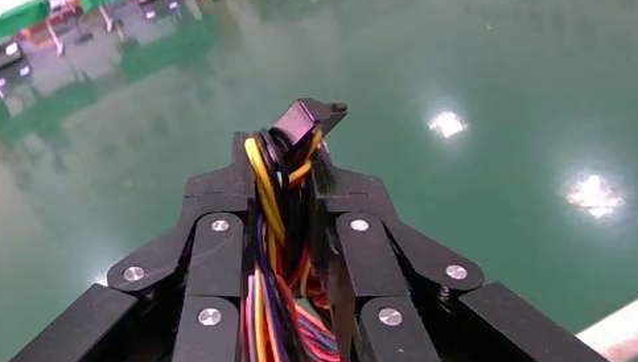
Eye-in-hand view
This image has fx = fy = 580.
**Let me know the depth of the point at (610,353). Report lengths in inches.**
16.1

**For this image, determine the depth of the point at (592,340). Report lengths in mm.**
415

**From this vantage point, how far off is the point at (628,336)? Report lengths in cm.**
41.2

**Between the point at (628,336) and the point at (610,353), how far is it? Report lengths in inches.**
0.6

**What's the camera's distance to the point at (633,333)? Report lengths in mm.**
413

